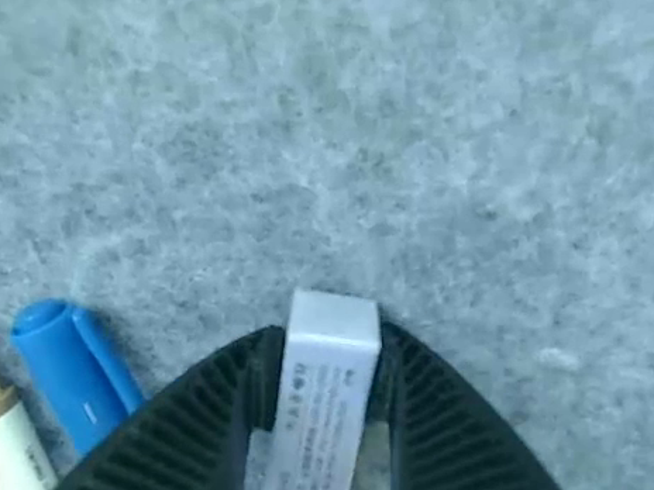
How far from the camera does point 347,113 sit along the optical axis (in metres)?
0.104

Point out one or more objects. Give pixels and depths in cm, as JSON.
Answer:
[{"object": "blue pen", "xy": [76, 372], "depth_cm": 11.5}, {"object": "white labelled block", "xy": [320, 440], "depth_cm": 10.9}]

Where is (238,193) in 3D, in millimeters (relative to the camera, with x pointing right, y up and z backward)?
(-15, 9, -111)

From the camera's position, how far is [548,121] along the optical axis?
0.335 ft

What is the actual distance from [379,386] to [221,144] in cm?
4.9

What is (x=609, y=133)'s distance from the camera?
102mm

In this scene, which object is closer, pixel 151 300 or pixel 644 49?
pixel 644 49

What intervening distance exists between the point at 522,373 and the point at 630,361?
2.0cm

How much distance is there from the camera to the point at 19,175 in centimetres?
11.3

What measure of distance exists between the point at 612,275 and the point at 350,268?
46 mm

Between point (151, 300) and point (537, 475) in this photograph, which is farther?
point (151, 300)

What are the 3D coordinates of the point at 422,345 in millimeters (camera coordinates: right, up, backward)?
(17, -18, -114)

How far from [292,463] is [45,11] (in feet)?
0.280

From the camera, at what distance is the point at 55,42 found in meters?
0.104

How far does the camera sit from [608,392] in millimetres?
120

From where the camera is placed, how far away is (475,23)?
3.84 inches

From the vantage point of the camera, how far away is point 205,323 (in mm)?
121
